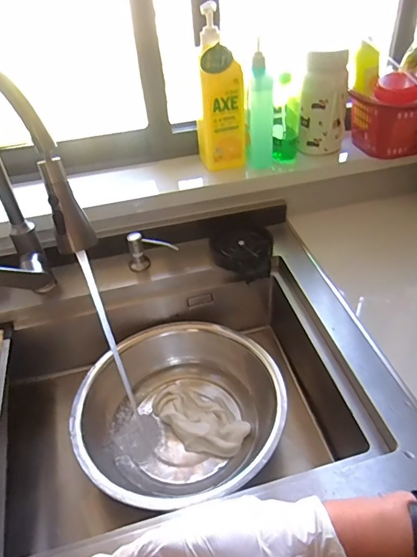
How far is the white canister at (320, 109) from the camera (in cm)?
86.8
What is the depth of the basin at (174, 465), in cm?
71.2
